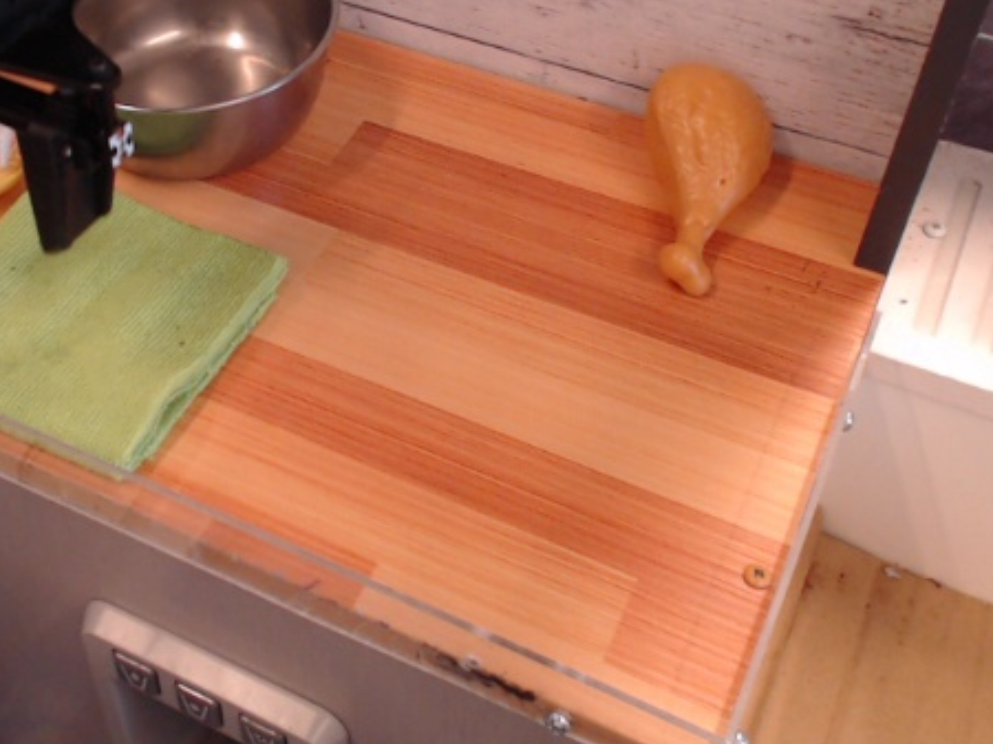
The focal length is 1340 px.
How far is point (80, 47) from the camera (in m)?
0.382
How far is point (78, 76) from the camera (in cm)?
37.1
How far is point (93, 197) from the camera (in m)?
0.420
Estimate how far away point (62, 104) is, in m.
0.380
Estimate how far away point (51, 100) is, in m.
0.382
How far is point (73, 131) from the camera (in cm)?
38.3
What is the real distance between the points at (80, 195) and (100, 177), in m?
0.009
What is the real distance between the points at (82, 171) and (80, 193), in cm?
2.0
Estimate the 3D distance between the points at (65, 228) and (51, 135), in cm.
3.7
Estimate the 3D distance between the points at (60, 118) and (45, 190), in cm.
2.5
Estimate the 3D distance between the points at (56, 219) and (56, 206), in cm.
0.6
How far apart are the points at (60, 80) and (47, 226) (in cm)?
5.3
